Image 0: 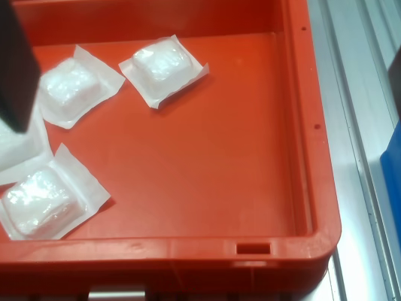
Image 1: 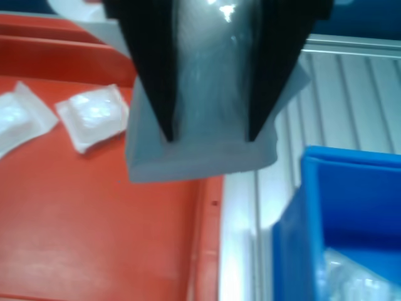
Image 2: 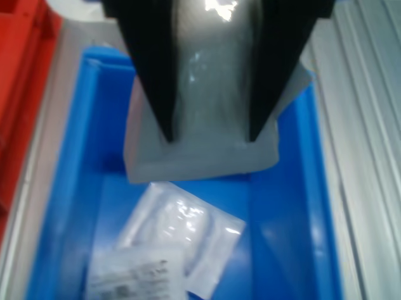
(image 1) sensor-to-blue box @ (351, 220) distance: 360 mm
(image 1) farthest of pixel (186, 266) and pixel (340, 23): pixel (340, 23)
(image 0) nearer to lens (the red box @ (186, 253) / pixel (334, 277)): the red box @ (186, 253)
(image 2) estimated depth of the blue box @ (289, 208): 249 mm
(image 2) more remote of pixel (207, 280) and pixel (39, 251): pixel (207, 280)
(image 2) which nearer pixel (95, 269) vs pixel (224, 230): pixel (95, 269)
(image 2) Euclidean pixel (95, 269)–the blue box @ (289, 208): 137 mm
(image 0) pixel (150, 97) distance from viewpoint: 458 mm
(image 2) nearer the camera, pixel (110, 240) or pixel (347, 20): pixel (110, 240)
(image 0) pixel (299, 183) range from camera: 347 mm
